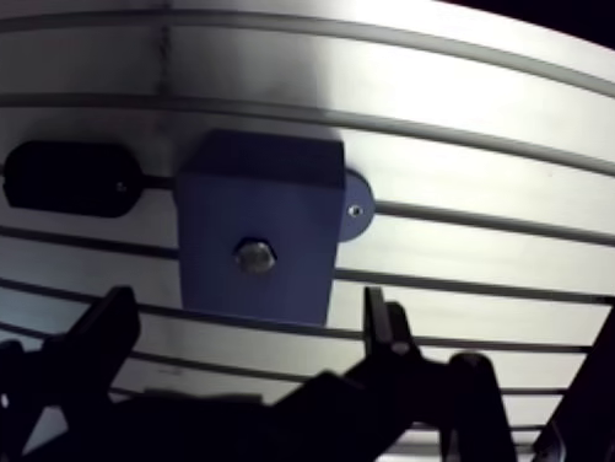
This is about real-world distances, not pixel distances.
Prompt: Give me the direct distance from point 182,210 to point 38,225. No need to be exact.
Response: ~164 millimeters

Prompt: Give me the direct distance from point 264,270 to point 262,141. No need to be exact.
Response: ~70 millimeters

Prompt: Give me the direct distance from point 375,180 to point 367,122. No need to be exact.
Response: ~34 millimeters

Prompt: Seen from the camera, which is farther off, point 222,277 or point 367,122?
Response: Point 367,122 is further.

Prompt: what's the gap in depth from point 264,270 to point 38,225
No need to be exact.
Response: 79 millimeters.

